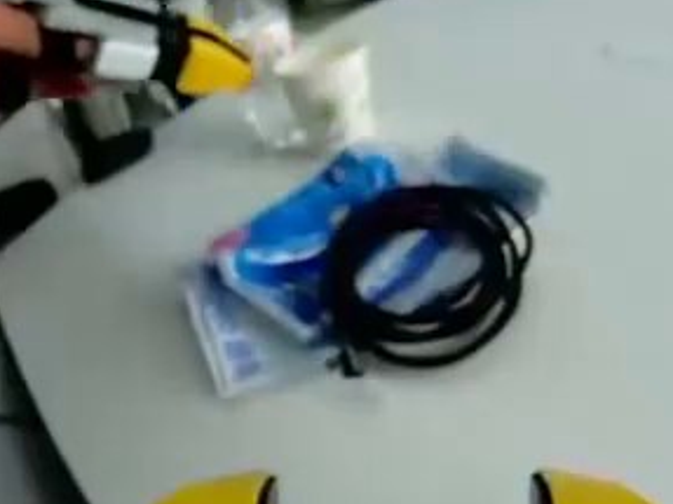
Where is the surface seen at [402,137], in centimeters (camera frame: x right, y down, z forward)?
(5.2, -9.3, 39.2)

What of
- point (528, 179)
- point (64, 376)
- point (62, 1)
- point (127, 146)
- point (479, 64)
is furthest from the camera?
point (127, 146)

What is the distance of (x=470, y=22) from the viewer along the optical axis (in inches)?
23.00

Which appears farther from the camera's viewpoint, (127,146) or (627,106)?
(127,146)

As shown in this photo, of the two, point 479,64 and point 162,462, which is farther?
point 479,64

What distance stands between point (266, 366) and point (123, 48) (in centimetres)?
17.6

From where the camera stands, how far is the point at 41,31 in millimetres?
198

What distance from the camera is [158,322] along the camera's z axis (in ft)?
0.997

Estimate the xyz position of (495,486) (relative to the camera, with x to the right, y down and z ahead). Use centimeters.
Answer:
(5.9, 9.1, 16.9)

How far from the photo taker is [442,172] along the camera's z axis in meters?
0.322

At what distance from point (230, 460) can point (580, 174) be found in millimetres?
266

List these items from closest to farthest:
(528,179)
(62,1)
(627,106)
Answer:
(62,1) < (528,179) < (627,106)

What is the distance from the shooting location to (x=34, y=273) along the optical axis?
415 mm

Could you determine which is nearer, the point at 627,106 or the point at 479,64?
the point at 627,106

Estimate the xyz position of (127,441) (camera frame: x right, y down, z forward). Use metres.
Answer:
(-0.114, 0.101, 0.237)

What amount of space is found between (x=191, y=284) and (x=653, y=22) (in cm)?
58.2

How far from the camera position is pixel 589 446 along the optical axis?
0.167m

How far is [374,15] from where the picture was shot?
28.40 inches

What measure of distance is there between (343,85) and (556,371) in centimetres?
25.4

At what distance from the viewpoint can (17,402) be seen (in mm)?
303

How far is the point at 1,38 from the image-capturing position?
18.6cm

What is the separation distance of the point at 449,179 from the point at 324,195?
8.1 cm
